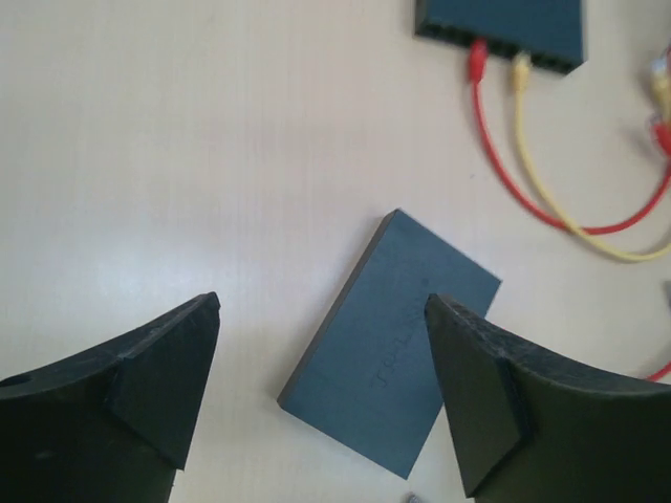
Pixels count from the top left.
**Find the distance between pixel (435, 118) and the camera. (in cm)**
34.0cm

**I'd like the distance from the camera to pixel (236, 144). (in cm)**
29.5cm

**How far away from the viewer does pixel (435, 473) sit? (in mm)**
299mm

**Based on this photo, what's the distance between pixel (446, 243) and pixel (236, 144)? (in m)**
0.168m

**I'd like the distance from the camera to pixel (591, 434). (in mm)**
56mm

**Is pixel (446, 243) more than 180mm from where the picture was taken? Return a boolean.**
True

